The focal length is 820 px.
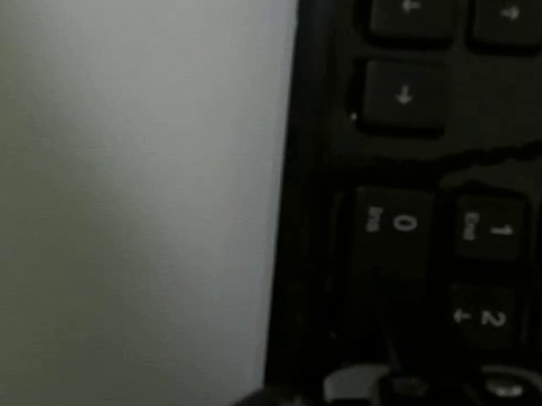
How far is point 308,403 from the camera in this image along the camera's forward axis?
0.121 meters

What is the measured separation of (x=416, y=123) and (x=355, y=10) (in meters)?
0.028

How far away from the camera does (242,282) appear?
18.9 cm

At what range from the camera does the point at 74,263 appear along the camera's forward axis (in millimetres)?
188

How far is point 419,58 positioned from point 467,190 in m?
0.030

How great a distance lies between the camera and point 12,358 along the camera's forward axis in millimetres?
186

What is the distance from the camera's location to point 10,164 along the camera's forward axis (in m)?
0.188

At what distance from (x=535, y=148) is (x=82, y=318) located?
0.107 metres

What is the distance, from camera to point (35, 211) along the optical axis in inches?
7.39

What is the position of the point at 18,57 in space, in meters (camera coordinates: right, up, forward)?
(-0.058, 0.033, 0.189)

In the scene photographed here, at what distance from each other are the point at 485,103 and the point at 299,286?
56mm

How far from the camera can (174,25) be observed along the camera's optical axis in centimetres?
19.1

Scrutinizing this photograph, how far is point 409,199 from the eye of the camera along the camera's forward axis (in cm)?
17.6

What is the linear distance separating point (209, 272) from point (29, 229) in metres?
0.042

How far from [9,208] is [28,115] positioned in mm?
22

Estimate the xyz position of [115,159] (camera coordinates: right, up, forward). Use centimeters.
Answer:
(-3.6, 1.0, 18.9)

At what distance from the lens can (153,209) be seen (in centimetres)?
18.9

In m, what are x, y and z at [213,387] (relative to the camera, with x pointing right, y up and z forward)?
(-0.013, -0.043, 0.187)
